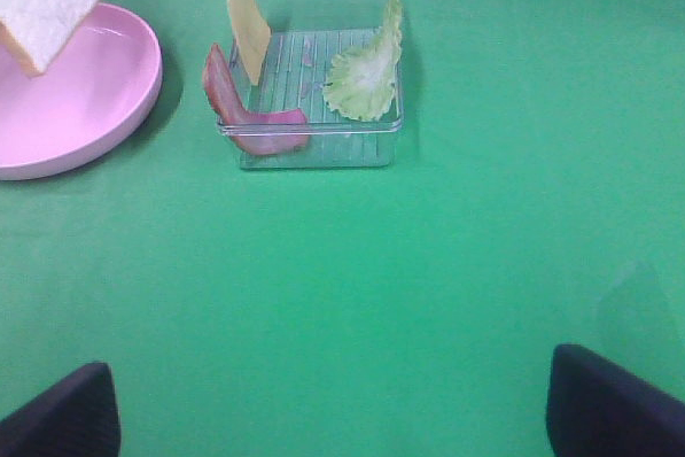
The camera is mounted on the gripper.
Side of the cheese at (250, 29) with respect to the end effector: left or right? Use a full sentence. The lateral correction needed for the cheese at (250, 29) is to the left.
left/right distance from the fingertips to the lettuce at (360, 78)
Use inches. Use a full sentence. The sideways correction needed to align the end effector with the lettuce at (360, 78) is 1.6in to the right.
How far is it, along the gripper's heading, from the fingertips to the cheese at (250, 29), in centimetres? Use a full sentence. Along the gripper's pointing direction, the cheese at (250, 29) lies ahead of the fingertips by 42.3cm.
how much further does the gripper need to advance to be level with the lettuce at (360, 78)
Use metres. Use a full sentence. Depth-wise, along the approach, the lettuce at (360, 78) lies in front of the fingers by 0.405m.
